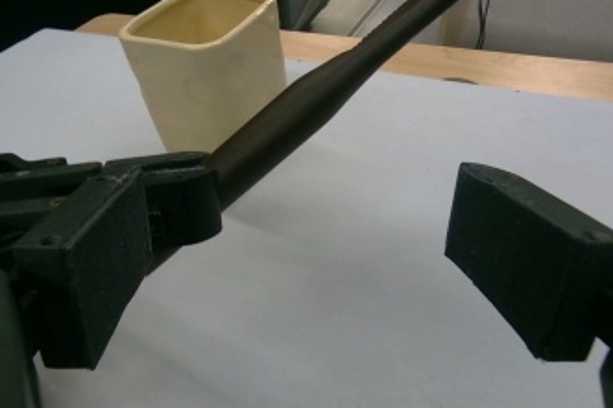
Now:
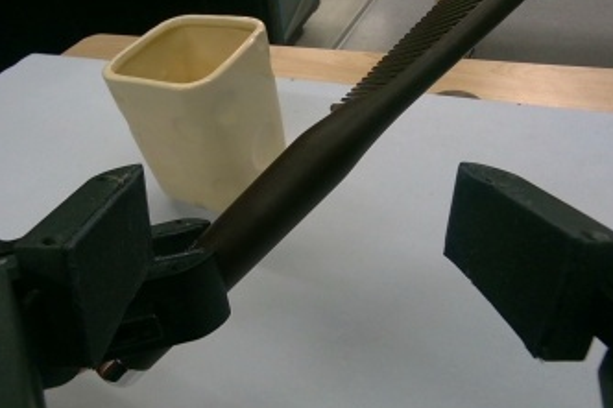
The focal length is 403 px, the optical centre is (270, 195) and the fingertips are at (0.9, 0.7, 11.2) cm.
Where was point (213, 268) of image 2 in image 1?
[211, 185]
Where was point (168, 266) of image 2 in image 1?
[174, 176]
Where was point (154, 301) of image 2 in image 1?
[159, 203]
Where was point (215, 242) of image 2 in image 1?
[214, 164]
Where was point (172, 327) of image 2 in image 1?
[174, 230]
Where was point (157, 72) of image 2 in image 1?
[170, 39]
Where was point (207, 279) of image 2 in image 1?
[206, 193]
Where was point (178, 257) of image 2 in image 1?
[182, 171]
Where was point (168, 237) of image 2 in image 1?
[174, 162]
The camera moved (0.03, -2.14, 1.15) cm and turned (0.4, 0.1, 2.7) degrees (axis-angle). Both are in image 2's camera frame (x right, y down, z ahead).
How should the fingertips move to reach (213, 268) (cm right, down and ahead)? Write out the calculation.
Match in image 1: (211, 185)
Lens distortion: small
Without the rotation = (211, 185) rotated by (-0.4, -0.1, -2.7) degrees = (210, 191)
Disparity in y = 191 − 268 = -77 px
Pixels from centre = 191 − 195 = -4 px
Depth = (focal length × move down − pixels from centre × move ahead) / disparity = (403 × (-2.14) − (-4) × 1.15) / (-77) = (-862.42 − (-4.6)) / (-77) = -857.82 / (-77) = 11.1 cm
Right of the camera = (x − centre x) × depth / focal length = (213 − 270) × 11.1 / 403 = -1.6 cm
Down from the camera = (y − centre y) × depth / focal length = (268 − 195) × 11.1 / 403 = 2.0 cm
From the fingertips = (right, down, depth) − fingertips = (-1.6, 2.0, 11.1) − (0.9, 0.7, 11.2) = (-2.5, 1.3, -0.1) cm
Would the fingertips close on that exact spot? maybe
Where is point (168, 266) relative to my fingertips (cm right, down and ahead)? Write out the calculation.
Match in image 1: (174, 176)
Lens distortion: small
Without the rotation = (174, 176) rotated by (-0.4, -0.1, -2.7) degrees = (173, 183)
Disparity in y = 183 − 266 = -83 px
Pixels from centre = 183 − 195 = -12 px
Depth = (focal length × move down − pixels from centre × move ahead) / disparity = (403 × (-2.14) − (-12) × 1.15) / (-83) = (-862.42 − (-13.8)) / (-83) = -848.62 / (-83) = 10.2 cm
Right of the camera = (x − centre x) × depth / focal length = (168 − 270) × 10.2 / 403 = -2.6 cm
Down from the camera = (y − centre y) × depth / focal length = (266 − 195) × 10.2 / 403 = 1.8 cm
From the fingertips = (right, down, depth) − fingertips = (-2.6, 1.8, 10.2) − (0.9, 0.7, 11.2) = (-3.5, 1.1, -1.0) cm
Would the fingertips close on that exact spot? maybe
